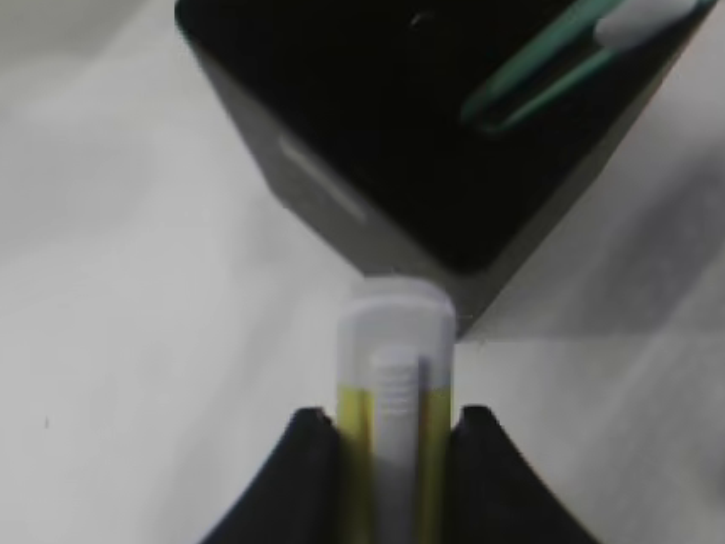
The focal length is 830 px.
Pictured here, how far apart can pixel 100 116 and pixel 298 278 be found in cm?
8.1

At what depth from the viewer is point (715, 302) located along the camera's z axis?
0.232 metres

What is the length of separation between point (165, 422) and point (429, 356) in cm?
14.9

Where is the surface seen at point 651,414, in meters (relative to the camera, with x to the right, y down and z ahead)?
(0.080, 0.039, 0.228)

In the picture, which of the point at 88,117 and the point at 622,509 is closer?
the point at 622,509

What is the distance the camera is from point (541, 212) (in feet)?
0.480

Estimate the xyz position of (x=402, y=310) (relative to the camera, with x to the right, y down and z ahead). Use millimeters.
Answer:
(5, 5, 109)

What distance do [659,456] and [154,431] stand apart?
14.1 cm

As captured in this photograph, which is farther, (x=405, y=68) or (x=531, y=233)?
(x=405, y=68)

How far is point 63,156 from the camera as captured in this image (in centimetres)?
25.9

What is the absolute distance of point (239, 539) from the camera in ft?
0.273

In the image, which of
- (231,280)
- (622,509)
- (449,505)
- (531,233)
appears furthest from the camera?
(231,280)

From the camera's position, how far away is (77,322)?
24.9cm

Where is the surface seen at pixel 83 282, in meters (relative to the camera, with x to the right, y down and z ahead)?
(-0.082, 0.003, 0.251)

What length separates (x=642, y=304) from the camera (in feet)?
0.767

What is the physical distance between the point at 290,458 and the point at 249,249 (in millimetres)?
154

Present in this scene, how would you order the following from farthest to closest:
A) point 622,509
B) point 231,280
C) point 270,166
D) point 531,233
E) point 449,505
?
1. point 231,280
2. point 622,509
3. point 270,166
4. point 531,233
5. point 449,505

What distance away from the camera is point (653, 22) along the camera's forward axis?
0.491 feet

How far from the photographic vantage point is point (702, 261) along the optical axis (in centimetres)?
23.4

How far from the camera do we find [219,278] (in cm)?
24.7

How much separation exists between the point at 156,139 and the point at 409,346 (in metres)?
0.171

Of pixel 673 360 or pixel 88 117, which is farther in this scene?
pixel 88 117

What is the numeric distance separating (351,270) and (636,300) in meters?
0.082
